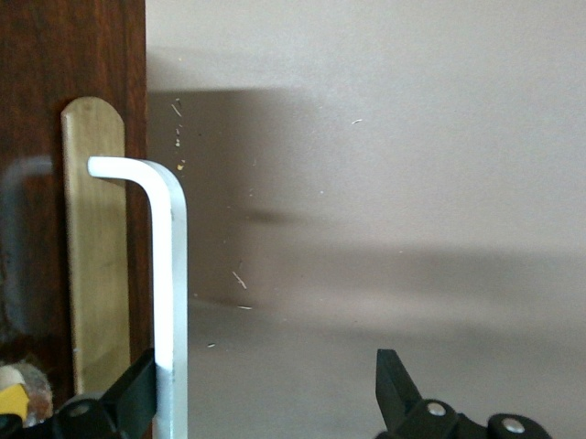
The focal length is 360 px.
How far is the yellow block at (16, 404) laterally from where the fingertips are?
Left by 0.085 metres.

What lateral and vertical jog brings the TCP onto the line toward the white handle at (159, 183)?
Left by 0.037 metres and up by 0.080 metres.

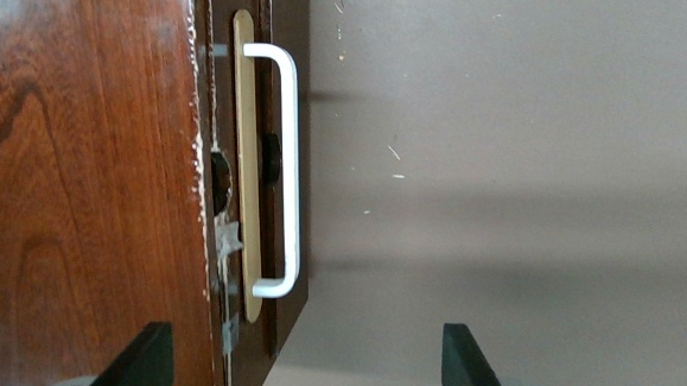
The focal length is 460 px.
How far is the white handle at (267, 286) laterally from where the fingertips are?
Left by 0.037 metres.

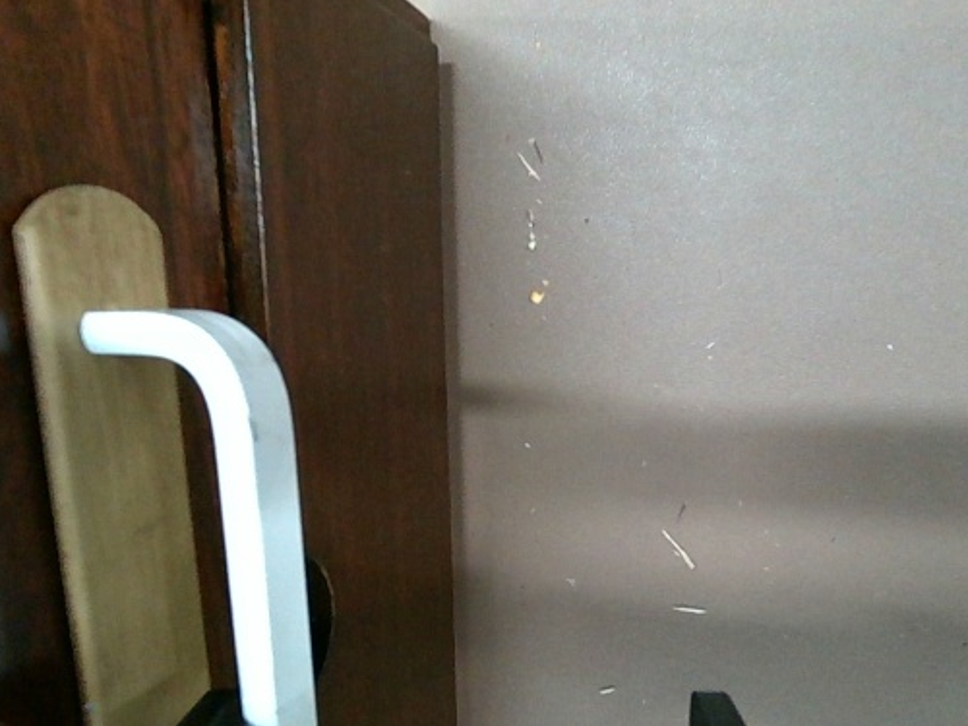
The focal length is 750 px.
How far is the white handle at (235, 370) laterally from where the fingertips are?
Left by 0.035 metres.

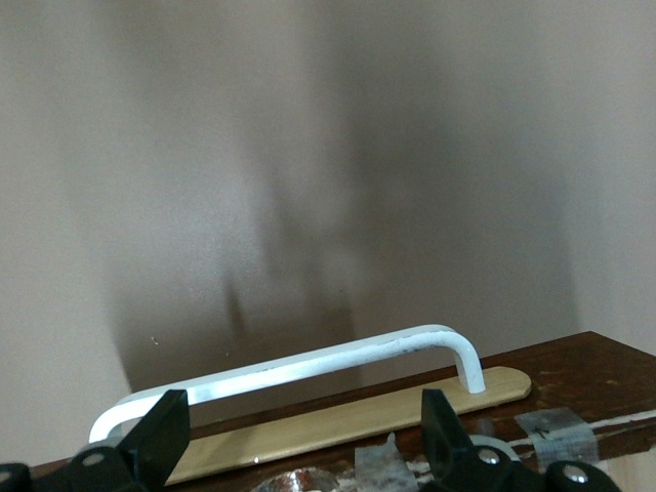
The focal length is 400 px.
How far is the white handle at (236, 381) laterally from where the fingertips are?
Left by 0.028 metres.

